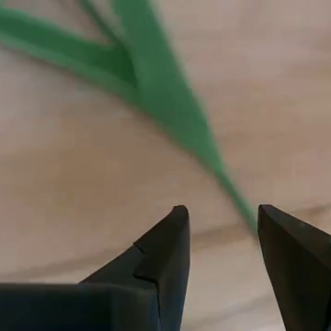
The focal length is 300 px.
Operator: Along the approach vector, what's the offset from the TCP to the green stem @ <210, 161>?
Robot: roughly 0.042 meters
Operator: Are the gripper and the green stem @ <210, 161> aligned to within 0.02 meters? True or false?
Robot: true
